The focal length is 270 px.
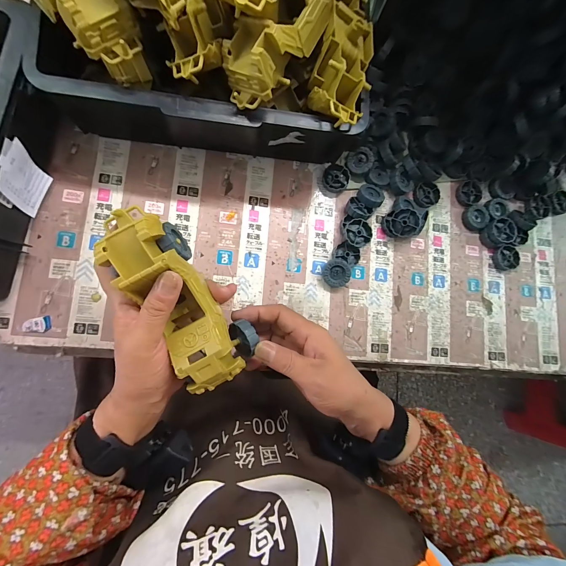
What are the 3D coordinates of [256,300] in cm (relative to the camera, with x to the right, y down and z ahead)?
(-3.6, 2.3, 36.7)

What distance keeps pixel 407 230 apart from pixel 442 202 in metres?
0.10

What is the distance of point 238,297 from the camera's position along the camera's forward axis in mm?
363

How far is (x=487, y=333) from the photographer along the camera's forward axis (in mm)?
412

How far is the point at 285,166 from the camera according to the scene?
1.301 feet

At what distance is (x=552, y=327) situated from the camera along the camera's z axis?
16.43 inches

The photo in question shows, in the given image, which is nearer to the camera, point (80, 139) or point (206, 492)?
point (206, 492)

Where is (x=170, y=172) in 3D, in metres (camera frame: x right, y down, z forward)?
(-0.152, -0.149, 0.366)

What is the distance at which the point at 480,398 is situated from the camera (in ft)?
3.53

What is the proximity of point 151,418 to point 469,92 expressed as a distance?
582 millimetres

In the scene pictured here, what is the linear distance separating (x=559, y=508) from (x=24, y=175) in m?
1.86

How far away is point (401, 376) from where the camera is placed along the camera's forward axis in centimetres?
108.4

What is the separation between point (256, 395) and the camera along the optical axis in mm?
373

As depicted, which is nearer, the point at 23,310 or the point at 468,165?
the point at 23,310

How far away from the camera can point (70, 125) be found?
1.114ft

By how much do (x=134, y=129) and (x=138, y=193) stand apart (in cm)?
8.5

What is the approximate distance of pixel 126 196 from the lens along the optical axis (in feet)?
1.15

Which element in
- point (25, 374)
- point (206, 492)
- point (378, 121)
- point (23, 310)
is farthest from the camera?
point (25, 374)

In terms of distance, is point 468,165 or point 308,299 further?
point 468,165

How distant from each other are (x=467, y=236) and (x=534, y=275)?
121 mm

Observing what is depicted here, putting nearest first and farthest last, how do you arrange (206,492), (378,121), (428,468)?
1. (206,492)
2. (428,468)
3. (378,121)

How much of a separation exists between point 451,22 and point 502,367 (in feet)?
1.57

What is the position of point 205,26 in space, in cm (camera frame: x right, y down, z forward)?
(-7.1, -23.6, 25.0)
